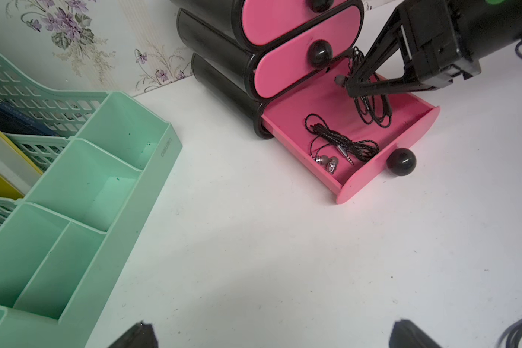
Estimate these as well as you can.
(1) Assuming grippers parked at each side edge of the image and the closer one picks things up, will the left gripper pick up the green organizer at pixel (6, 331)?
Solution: yes
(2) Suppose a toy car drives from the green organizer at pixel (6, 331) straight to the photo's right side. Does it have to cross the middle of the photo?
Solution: yes
